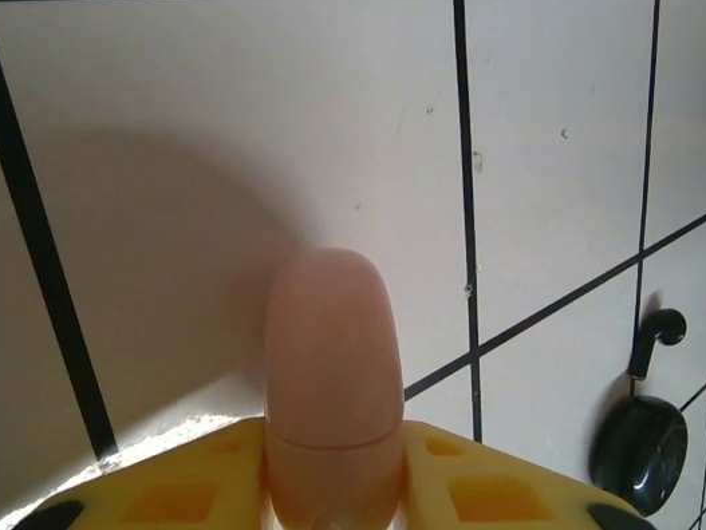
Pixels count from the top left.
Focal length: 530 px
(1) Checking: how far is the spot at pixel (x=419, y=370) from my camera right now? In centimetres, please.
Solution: 14.4
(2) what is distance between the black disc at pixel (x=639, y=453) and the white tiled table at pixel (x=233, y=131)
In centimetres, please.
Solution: 20.0
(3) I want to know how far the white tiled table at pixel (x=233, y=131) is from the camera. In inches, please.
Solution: 3.8
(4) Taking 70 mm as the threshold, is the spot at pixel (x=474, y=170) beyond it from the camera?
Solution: yes
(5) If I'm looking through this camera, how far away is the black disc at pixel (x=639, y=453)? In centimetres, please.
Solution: 21.1
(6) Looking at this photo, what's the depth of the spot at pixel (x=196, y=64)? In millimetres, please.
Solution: 90
